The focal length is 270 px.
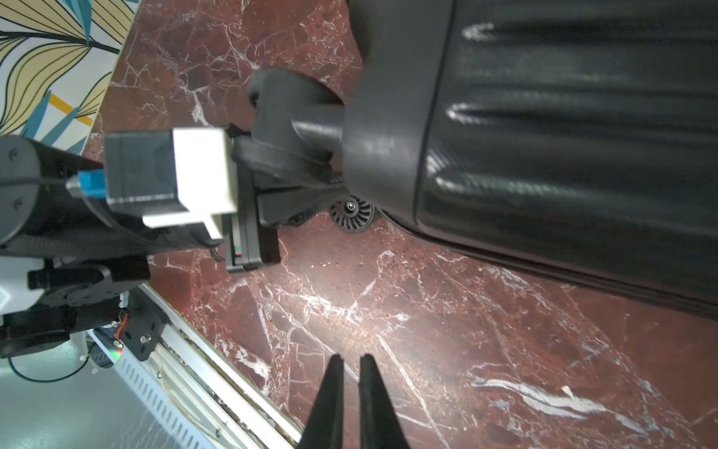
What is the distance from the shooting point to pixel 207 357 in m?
0.36

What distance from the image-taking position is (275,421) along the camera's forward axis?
325 mm

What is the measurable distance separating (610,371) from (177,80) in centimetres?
62.1

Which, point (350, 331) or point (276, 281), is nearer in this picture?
point (350, 331)

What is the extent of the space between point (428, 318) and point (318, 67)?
0.31 metres

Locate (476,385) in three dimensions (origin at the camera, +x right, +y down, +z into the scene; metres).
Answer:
(0.113, 0.144, 0.266)

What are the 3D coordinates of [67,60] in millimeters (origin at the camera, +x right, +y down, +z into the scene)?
(-522, -273, 449)

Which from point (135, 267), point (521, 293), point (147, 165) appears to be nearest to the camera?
point (147, 165)

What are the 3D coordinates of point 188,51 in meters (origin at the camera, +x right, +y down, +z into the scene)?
(-0.267, -0.252, 0.400)

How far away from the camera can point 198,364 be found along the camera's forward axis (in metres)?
0.36

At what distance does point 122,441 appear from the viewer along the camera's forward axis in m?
0.39

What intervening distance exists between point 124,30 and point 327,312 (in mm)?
646

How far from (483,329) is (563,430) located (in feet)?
0.31

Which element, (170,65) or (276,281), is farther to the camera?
(170,65)

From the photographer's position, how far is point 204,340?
0.36 metres

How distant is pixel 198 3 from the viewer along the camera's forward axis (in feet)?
1.31

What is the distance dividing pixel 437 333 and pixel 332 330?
11.5 centimetres

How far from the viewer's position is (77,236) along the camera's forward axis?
0.500 ft

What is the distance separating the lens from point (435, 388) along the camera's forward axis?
275mm

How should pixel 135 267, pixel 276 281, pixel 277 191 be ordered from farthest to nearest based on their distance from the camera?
1. pixel 276 281
2. pixel 135 267
3. pixel 277 191

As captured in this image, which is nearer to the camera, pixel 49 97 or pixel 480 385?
pixel 480 385

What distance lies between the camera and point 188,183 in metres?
0.11

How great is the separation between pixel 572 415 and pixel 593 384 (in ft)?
0.10
